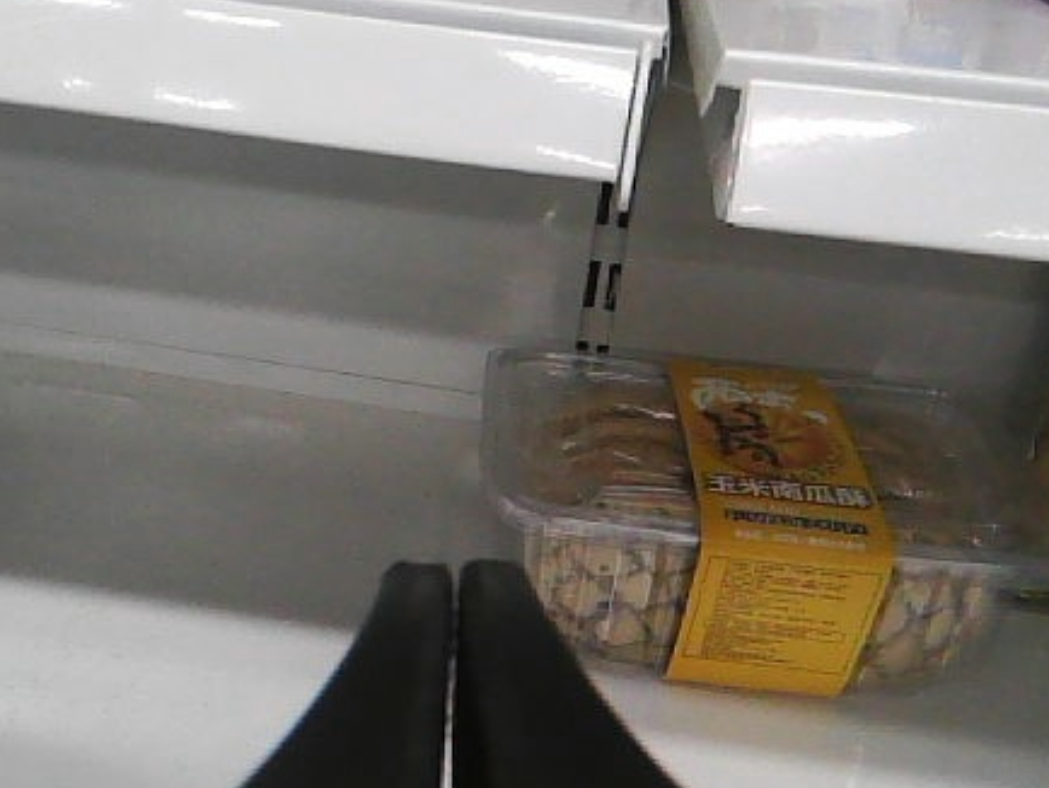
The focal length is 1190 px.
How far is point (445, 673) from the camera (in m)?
0.094
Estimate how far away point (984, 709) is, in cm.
50.7
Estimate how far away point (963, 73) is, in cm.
23.5
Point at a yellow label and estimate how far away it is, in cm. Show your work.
Location: (794, 569)
Edges: (703, 527), (889, 529)
Apparent size = √((889 - 703)² + (529 - 527)²) = 186 px
True size ≈ 7.4 cm
Depth = focal length · true size / apparent size = 1190 · 7.4 / 186 = 47.3 cm
